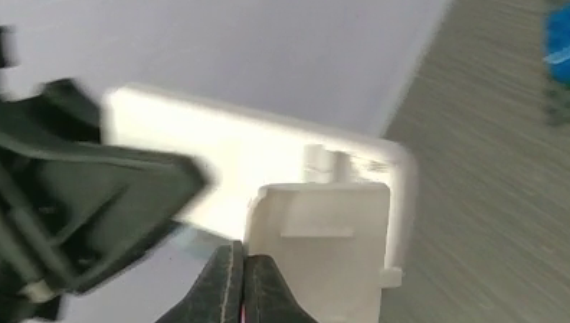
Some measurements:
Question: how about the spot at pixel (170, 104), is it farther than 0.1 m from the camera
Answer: yes

